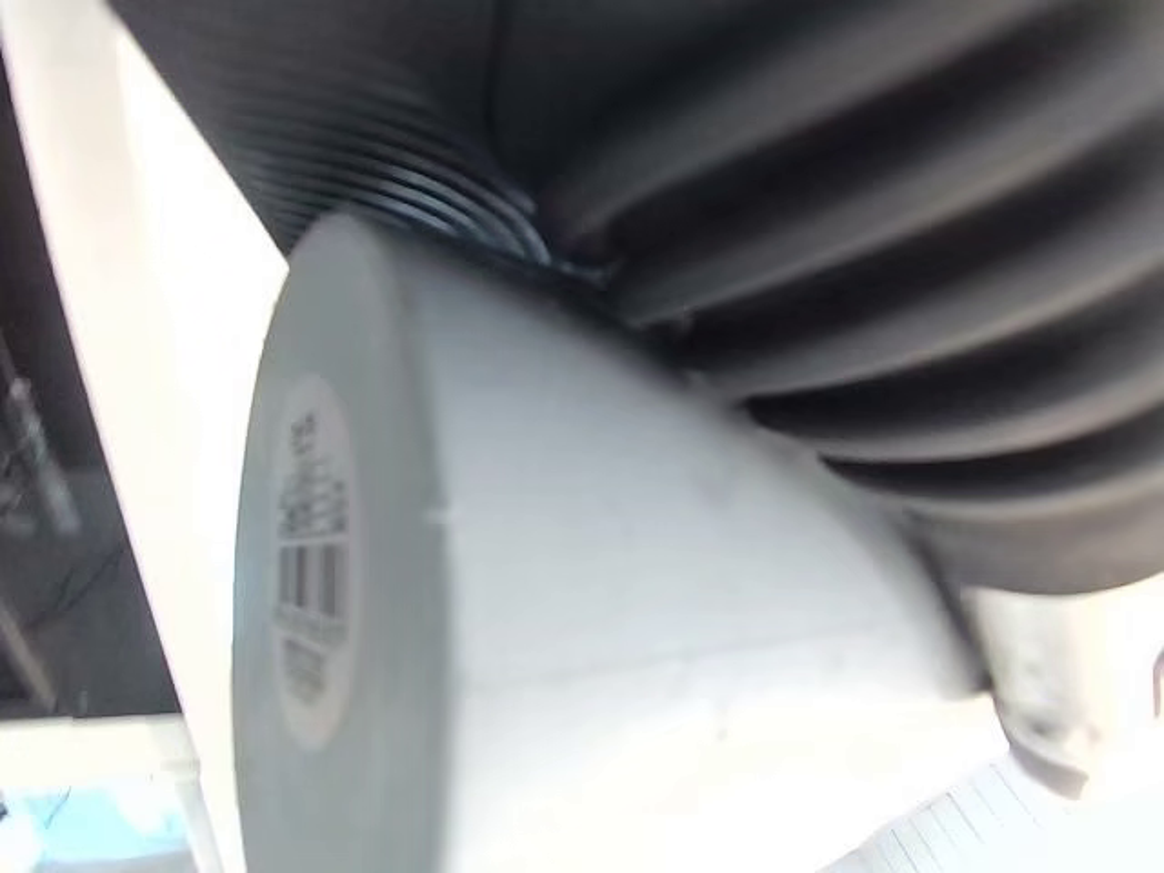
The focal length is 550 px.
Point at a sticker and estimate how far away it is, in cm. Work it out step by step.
Position in the image: (317, 562)
Edge pixels: (317, 377), (317, 748)
Size in pixels = 748 − 377 = 371 px
Real size ≈ 4.7 cm
Depth = focal length × real size / size in pixels = 550 × 4.7 / 371 = 7.0 cm
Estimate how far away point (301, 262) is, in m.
0.075
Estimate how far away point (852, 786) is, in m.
0.071
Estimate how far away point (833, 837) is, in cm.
7.2
